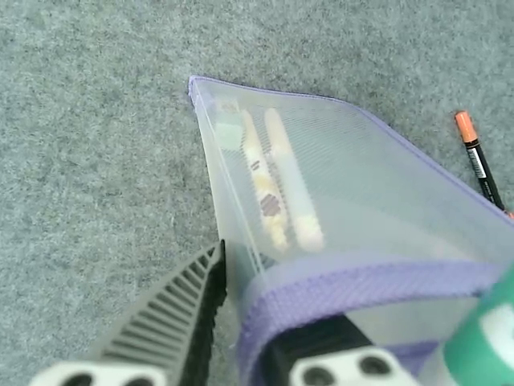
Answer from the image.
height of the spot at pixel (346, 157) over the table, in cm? 6.3 cm.
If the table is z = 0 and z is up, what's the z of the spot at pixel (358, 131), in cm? 3.7 cm.
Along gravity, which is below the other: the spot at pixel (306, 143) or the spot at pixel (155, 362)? The spot at pixel (306, 143).
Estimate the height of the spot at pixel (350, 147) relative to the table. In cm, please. 5.4 cm.
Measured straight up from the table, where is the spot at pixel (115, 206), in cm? 0.0 cm.
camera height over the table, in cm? 26.8 cm.
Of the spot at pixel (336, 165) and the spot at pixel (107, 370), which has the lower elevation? The spot at pixel (336, 165).
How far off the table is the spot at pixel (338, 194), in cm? 8.9 cm.
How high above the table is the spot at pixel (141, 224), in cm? 0.0 cm.
